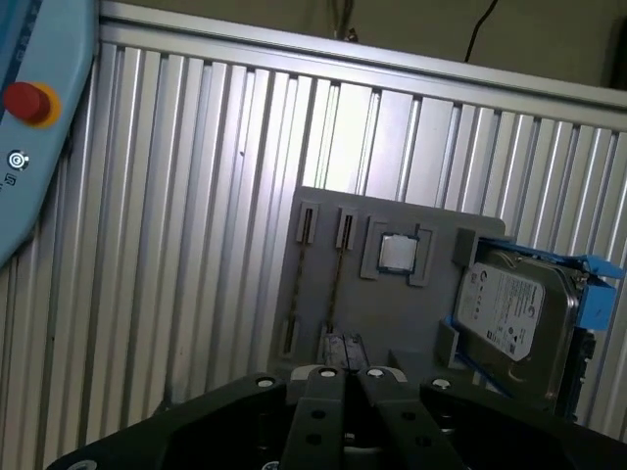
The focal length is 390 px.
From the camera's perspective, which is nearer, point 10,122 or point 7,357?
point 10,122

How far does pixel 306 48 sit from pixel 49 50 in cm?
21.5

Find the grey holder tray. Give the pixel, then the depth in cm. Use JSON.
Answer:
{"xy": [411, 220], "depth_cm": 36.4}

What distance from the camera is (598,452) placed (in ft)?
0.246

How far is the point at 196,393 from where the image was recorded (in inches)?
15.03

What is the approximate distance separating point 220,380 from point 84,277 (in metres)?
0.166

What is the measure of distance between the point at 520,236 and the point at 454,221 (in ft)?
0.239

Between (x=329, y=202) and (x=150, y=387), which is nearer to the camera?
(x=329, y=202)

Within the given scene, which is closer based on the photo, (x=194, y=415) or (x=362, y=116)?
(x=194, y=415)

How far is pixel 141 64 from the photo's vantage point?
1.158 ft

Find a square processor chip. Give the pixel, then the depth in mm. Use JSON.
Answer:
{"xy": [397, 253], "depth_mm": 358}

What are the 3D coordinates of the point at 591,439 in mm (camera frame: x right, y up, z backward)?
(57, -41, -79)

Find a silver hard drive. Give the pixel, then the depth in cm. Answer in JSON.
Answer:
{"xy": [509, 317], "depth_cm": 28.6}

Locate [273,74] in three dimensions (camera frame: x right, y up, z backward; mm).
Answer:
(-37, 152, -357)

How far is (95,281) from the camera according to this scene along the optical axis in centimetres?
37.6

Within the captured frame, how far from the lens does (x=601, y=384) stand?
0.399m

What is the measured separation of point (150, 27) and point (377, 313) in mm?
338

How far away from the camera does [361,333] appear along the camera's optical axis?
37.6cm

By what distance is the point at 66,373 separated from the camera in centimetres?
38.6

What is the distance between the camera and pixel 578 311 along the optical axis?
226mm

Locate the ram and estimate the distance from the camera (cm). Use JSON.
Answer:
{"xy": [335, 284], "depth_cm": 36.6}
